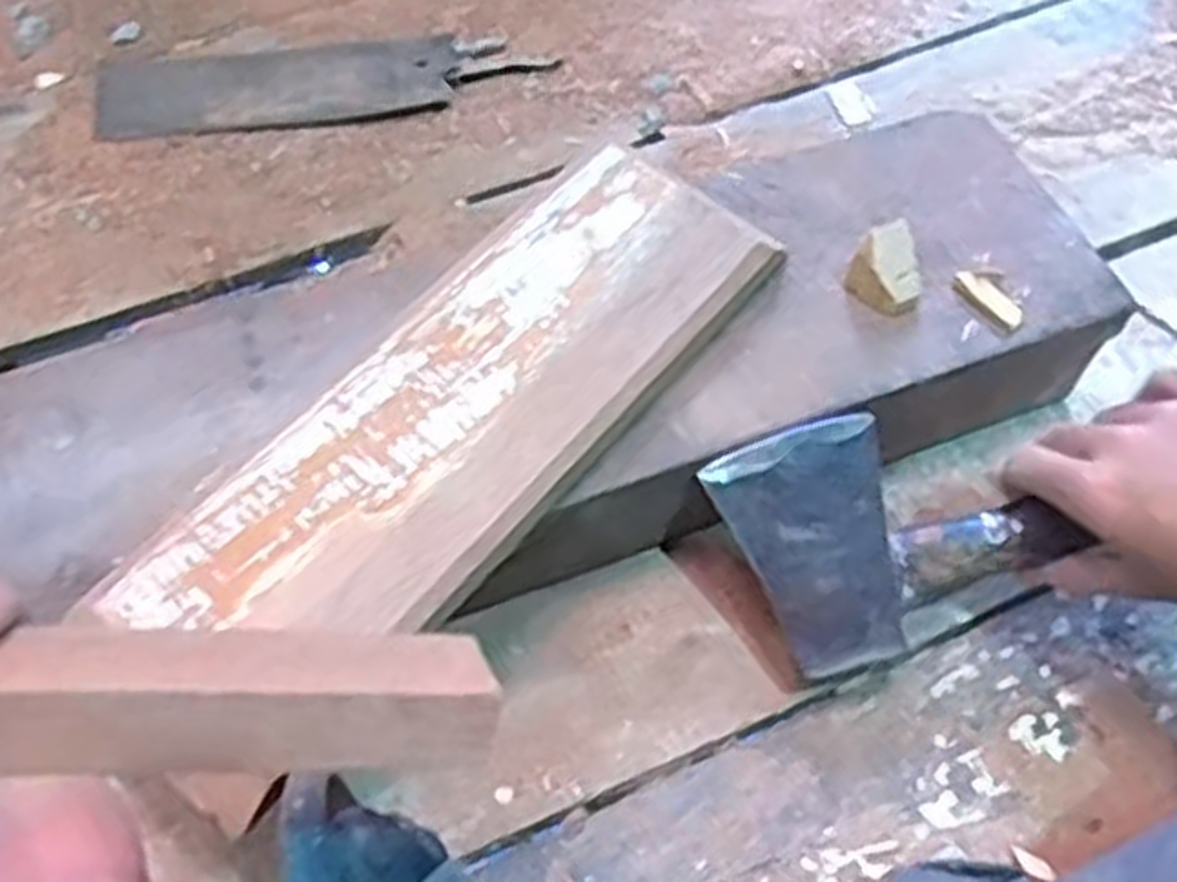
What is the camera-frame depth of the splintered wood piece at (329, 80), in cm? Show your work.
Edges: (94, 106), (558, 65)
True size parallel to the image plane ≈ 28.2 cm
Size in the image = √((558 − 94)² + (106 − 65)²) = 466 px
Focal length ≈ 1210 px
Distance = focal length × true size ÷ size in the image = 1210 × 28.2 ÷ 466 = 73.2 cm
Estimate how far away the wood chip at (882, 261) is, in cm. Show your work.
Edges: (894, 219), (894, 315)
True size parallel to the image plane ≈ 4.4 cm
Size in the image = 315 − 219 = 96 px
Distance = focal length × true size ÷ size in the image = 1210 × 4.4 ÷ 96 = 55.5 cm
